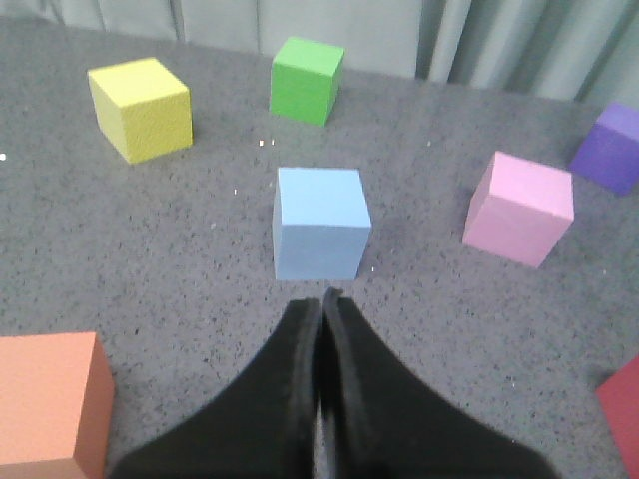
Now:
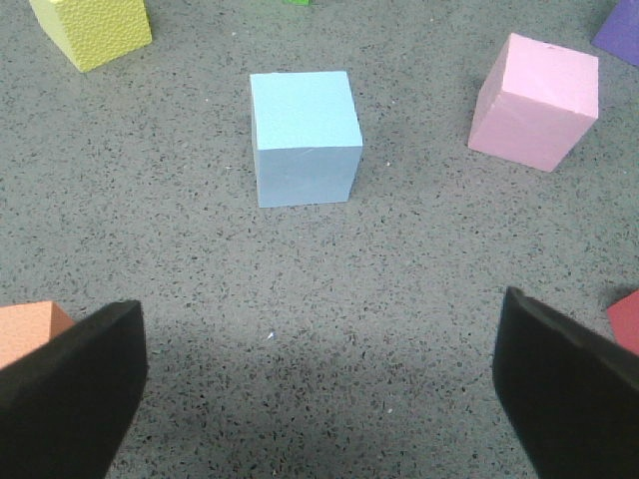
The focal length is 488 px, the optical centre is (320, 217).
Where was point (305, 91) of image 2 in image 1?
[322, 180]
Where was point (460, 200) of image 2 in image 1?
[457, 286]
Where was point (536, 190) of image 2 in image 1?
[525, 282]
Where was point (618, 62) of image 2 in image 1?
[592, 185]
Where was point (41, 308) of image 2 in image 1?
[86, 337]
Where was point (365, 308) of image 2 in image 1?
hidden
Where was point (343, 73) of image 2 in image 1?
[356, 171]
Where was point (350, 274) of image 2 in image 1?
hidden
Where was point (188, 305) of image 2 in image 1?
[205, 360]
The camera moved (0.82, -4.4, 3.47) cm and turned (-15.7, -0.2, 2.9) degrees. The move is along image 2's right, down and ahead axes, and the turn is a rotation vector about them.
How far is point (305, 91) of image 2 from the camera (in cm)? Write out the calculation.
Match in image 1: (322, 180)
Lens distortion: small
Without the rotation = (322, 180) rotated by (15.7, 0.2, -2.9) degrees = (318, 39)
Shift in y = 39 - 91 = -52 px
Pixels from centre = 39 - 217 = -178 px
Depth = (focal length * move down - pixels from centre * move ahead) / shift = (488 * (-4.4) - (-178) * 3.47) / (-52) = (-2147.2 - (-617.66)) / (-52) = -1529.54 / (-52) = 29.4 cm
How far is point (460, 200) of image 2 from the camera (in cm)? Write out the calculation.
Match in image 1: (457, 286)
Lens distortion: small
Without the rotation = (457, 286) rotated by (15.7, 0.2, -2.9) degrees = (459, 144)
Shift in y = 144 - 200 = -56 px
Pixels from centre = 144 - 217 = -73 px
Depth = (focal length * move down - pixels from centre * move ahead) / shift = (488 * (-4.4) - (-73) * 3.47) / (-56) = (-2147.2 - (-253.31)) / (-56) = -1893.89 / (-56) = 33.8 cm
